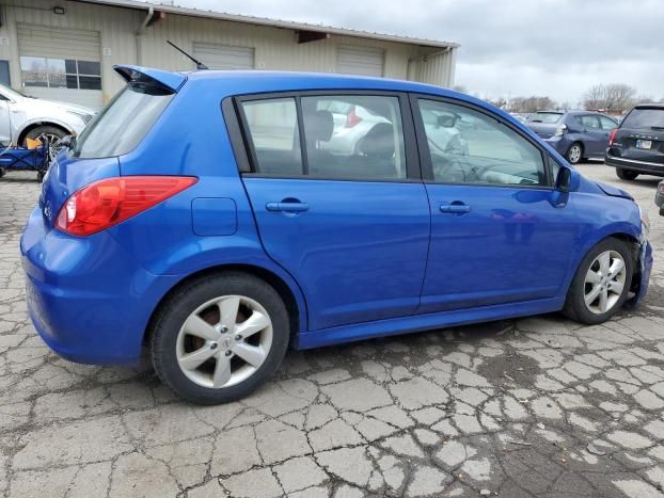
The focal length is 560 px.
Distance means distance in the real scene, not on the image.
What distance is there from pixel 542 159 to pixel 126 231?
101 inches

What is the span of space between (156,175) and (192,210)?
22 cm

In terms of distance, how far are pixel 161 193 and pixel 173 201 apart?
6 cm

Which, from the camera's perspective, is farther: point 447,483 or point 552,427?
point 552,427

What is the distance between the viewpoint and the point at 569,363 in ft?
11.4

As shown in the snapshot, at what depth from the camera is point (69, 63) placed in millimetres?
14873

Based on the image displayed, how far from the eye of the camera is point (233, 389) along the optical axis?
280 cm

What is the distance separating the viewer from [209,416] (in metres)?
2.72

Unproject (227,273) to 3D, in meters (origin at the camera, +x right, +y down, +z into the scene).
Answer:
(-0.49, 0.12, 2.65)

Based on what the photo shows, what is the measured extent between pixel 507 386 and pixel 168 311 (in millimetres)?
1894

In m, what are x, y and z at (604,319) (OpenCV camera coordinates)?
(2.01, 0.52, 4.12)

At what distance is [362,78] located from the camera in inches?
122

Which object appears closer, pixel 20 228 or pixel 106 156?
pixel 106 156

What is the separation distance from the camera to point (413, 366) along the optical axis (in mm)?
3332

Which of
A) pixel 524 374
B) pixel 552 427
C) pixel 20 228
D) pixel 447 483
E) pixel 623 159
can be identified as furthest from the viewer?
pixel 623 159

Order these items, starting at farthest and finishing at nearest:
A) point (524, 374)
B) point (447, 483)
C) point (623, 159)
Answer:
point (623, 159) > point (524, 374) > point (447, 483)

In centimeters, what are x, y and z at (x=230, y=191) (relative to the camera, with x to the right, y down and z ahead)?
(-47, -27, 258)

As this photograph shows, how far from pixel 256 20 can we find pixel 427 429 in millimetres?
15061

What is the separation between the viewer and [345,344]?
11.7 ft

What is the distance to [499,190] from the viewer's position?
132 inches

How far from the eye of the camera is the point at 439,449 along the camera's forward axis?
8.33 feet

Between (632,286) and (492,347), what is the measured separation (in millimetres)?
1521

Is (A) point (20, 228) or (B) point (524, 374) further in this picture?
(A) point (20, 228)
